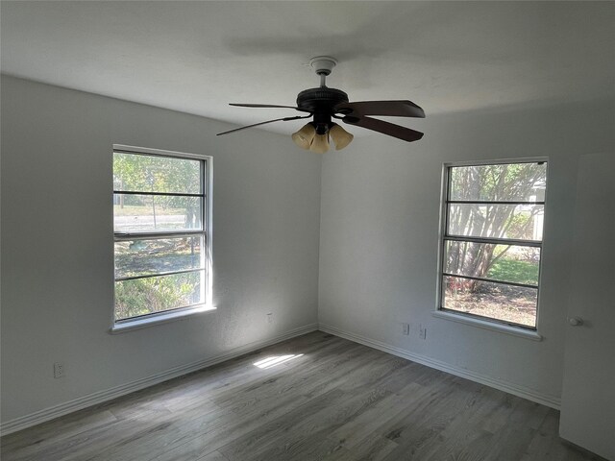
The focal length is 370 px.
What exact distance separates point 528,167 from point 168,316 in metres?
3.40

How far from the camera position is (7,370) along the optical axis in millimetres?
2473

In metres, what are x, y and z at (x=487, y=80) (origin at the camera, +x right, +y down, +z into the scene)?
(1.15, -0.96, 2.33)

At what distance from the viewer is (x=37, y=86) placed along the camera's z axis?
250 cm

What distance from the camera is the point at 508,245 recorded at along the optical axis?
3.23 metres

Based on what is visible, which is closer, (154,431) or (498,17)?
(498,17)

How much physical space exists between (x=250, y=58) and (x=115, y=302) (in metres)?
2.23

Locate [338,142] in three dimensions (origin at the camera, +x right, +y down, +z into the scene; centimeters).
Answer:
(18, -51, 213)

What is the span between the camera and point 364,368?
143 inches

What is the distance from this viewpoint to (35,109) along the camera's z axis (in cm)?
249

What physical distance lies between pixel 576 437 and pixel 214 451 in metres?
2.45

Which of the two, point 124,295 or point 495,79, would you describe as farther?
point 124,295

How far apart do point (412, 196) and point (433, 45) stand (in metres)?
2.04

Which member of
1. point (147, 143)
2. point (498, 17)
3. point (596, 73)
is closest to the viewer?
point (498, 17)

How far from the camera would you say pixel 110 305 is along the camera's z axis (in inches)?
115

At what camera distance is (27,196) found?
2484mm

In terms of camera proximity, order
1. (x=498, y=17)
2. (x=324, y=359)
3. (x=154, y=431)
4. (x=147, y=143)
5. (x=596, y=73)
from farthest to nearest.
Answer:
(x=324, y=359)
(x=147, y=143)
(x=154, y=431)
(x=596, y=73)
(x=498, y=17)

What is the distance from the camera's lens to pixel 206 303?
3.64 meters

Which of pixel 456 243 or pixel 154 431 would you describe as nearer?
pixel 154 431

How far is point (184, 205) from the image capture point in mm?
3434

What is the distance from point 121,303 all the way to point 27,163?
4.14ft

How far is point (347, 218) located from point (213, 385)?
7.52 feet

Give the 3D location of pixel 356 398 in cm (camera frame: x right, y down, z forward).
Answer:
(42, 141, 307)
